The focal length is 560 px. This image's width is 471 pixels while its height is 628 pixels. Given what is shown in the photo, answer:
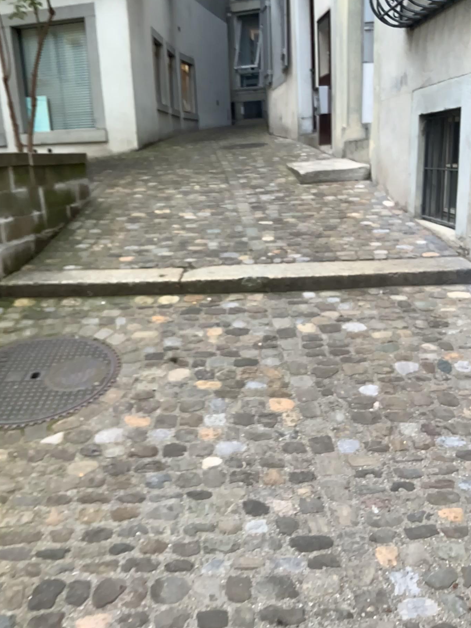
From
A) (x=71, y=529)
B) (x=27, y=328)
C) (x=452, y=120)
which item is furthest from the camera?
(x=452, y=120)

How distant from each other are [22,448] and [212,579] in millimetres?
891

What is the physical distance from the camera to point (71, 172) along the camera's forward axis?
13.9 ft

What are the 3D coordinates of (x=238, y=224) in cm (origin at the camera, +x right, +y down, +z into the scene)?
(3, -67, 419)

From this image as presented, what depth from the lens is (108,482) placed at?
190cm

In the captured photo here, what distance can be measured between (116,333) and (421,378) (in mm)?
1464

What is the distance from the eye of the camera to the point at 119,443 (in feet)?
6.79

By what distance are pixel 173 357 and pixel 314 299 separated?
93 cm

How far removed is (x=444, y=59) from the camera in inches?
134

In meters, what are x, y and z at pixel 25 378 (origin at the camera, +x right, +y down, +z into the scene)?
(-0.93, 0.29, 2.49)

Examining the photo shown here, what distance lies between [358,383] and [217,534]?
956mm

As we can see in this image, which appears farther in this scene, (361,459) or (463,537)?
(361,459)

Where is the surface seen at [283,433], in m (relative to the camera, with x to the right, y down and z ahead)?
(0.18, 0.45, 2.11)

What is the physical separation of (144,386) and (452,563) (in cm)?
134

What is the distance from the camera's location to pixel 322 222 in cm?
421

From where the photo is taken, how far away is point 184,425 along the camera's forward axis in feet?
7.06

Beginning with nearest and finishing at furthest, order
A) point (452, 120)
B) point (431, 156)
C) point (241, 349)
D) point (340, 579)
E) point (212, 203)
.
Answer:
1. point (340, 579)
2. point (241, 349)
3. point (452, 120)
4. point (431, 156)
5. point (212, 203)

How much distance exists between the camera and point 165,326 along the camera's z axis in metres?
2.85

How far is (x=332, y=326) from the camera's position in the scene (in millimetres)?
2821

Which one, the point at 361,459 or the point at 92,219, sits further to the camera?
the point at 92,219

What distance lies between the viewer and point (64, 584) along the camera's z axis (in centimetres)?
157

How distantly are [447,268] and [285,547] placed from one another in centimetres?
216

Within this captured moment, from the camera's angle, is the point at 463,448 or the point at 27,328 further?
the point at 27,328
